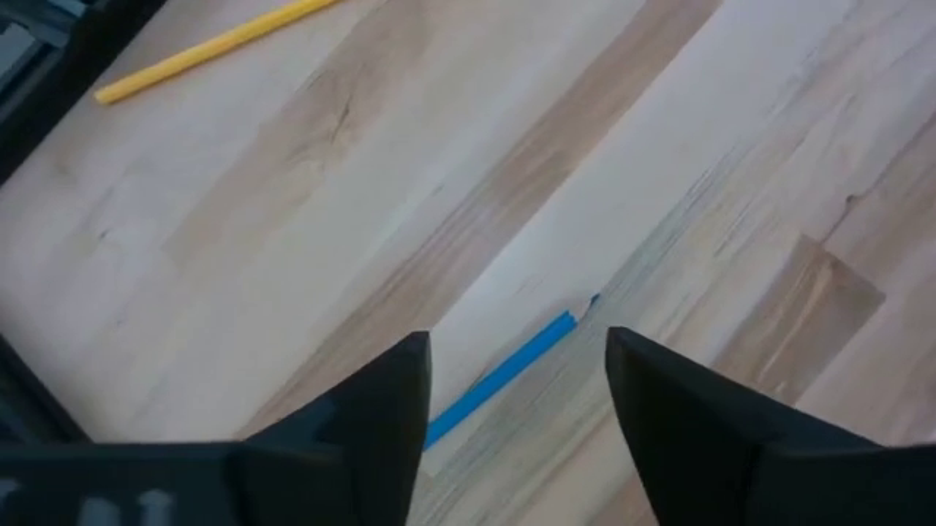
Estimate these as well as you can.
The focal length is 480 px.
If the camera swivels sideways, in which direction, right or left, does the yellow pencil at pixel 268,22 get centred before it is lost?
left
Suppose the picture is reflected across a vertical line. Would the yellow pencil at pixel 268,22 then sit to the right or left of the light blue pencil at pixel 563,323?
right
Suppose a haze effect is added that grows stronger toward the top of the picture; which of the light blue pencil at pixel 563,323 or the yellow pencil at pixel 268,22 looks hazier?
the yellow pencil
